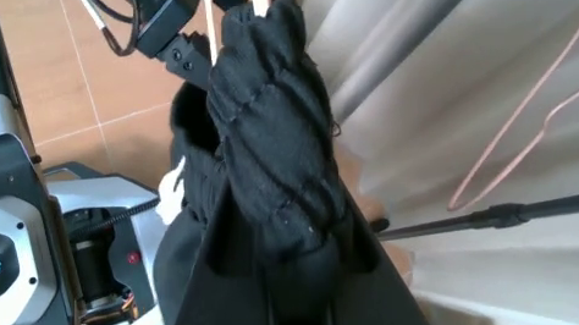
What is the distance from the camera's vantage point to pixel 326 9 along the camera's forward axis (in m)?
1.229

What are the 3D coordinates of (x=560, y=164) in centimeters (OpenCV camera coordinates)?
(43.2, 0.4, 67.7)

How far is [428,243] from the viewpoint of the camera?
4.211ft

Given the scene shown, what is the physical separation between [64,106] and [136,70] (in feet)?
0.901

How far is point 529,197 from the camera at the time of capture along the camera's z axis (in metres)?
0.756

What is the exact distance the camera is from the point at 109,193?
98.2cm

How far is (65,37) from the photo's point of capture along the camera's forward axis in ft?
4.335

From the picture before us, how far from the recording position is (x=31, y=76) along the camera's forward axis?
1.261m

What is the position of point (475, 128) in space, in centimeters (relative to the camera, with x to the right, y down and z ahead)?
(37.4, -6.7, 83.9)

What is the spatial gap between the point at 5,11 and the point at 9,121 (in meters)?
1.219

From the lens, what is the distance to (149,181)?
1266 mm

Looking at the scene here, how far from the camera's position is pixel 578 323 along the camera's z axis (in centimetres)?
79.5

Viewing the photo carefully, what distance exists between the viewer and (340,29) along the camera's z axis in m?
1.188

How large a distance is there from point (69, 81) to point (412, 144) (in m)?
1.127

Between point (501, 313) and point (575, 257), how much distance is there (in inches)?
12.73

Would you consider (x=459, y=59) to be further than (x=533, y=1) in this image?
Yes

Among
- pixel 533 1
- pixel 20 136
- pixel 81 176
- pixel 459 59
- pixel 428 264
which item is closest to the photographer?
pixel 20 136

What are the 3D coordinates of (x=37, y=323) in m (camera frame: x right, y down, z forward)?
(-0.271, 0.173, 0.390)

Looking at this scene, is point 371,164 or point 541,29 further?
point 371,164

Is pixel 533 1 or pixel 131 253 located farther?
pixel 131 253

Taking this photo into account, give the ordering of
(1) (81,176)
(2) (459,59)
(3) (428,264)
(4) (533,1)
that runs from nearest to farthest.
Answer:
(4) (533,1) → (2) (459,59) → (1) (81,176) → (3) (428,264)

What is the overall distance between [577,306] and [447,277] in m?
0.448

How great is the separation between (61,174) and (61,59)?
52.8cm
